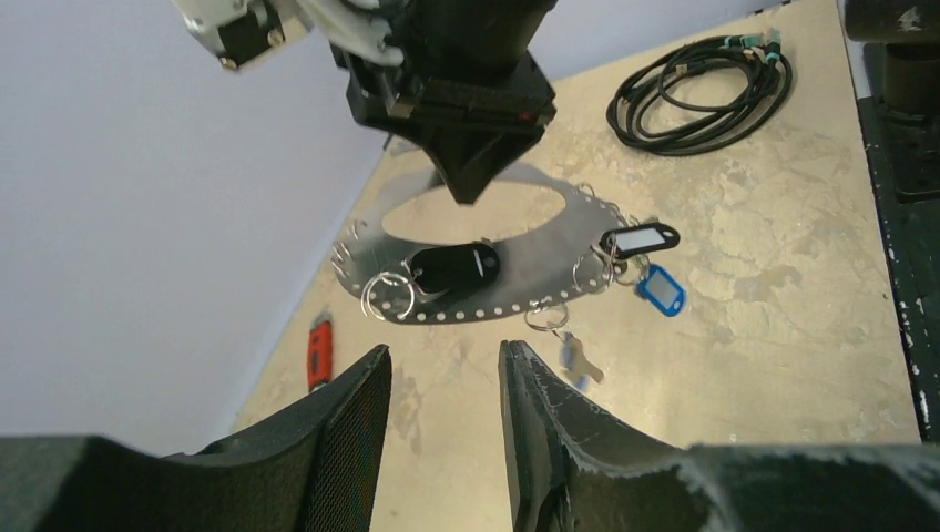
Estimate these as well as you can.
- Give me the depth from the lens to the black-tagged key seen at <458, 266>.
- 24.6 cm
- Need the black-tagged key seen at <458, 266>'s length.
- 4.7 cm
